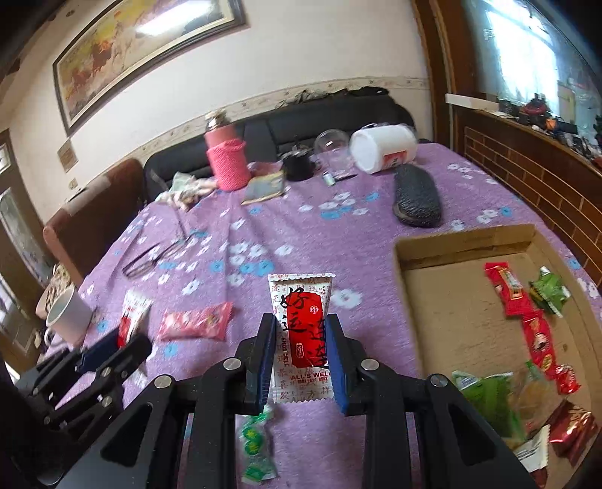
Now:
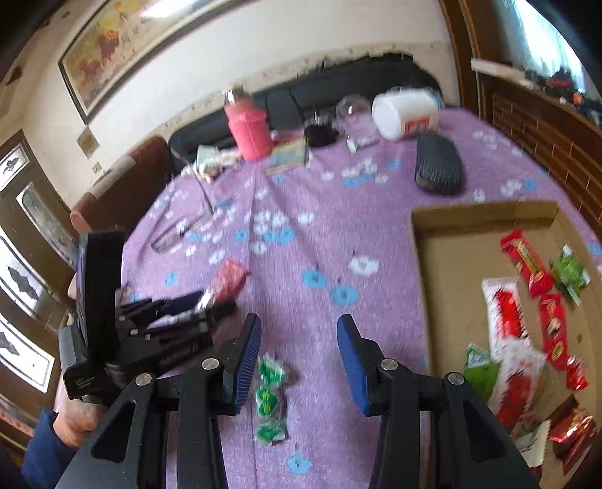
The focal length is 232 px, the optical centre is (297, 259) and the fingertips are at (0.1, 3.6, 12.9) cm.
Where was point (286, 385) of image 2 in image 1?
[271, 422]
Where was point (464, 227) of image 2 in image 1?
[445, 256]
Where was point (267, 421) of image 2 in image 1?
[254, 461]
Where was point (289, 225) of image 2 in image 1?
[268, 257]
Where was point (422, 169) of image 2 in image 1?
[401, 200]
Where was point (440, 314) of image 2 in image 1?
[427, 342]
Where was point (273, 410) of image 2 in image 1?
[260, 449]
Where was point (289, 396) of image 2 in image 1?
[276, 434]
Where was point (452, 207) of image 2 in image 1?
[433, 235]
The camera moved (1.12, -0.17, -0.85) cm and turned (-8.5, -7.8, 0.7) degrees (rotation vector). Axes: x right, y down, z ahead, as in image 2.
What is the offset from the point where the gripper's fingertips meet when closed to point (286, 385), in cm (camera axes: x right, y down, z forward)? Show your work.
In image 1: (271, 422)
Lens distortion: too large to triangulate
Depth ≈ 16.4 cm
Right of the camera ≈ -0.9 cm
Down from the camera ≈ 9.9 cm
From the fingertips = (right, down, depth) − fingertips = (-0.9, 9.9, 16.4) − (0.1, 3.6, 12.9) = (-1.0, 6.3, 3.5) cm
Between the fingers? no
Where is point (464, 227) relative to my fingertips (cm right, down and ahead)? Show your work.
In image 1: (445, 256)
Lens distortion: too large to triangulate
Depth ≈ 18.4 cm
Right of the camera ≈ 16.5 cm
Down from the camera ≈ -3.2 cm
From the fingertips = (right, down, depth) − fingertips = (16.5, -3.2, 18.4) − (0.1, 3.6, 12.9) = (16.4, -6.8, 5.5) cm
Between the fingers? no
